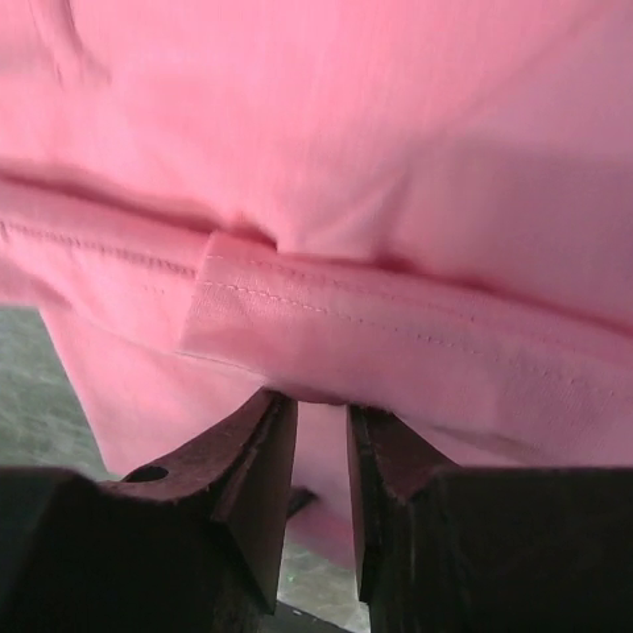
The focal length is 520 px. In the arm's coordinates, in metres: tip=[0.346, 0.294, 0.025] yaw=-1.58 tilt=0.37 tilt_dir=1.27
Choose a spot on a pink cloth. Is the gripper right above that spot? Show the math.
Pink cloth: at (462, 216)
Going straight down, the gripper lands at: (325, 368)
Error right in the image ≈ 0.030 m
Error up in the image ≈ 0.060 m
Image right, in the arm's axes = (cos(yaw), sin(yaw)) = (cos(-1.58), sin(-1.58)) = (-0.009, -1.000)
Image up, in the arm's axes = (-sin(yaw), cos(yaw)) = (1.000, -0.009)
Move = error right × image right + error up × image up = 0.030 × (-0.009, -1.000) + 0.060 × (1.000, -0.009) = (0.060, -0.031) m
Goal = tip + move = (0.346, 0.294) + (0.060, -0.031) = (0.406, 0.263) m
Distance to move = √(0.060² + (-0.031)²) = 0.068 m
Lined up (within 0.02 m)? 0.068 ≥ 0.02, so no
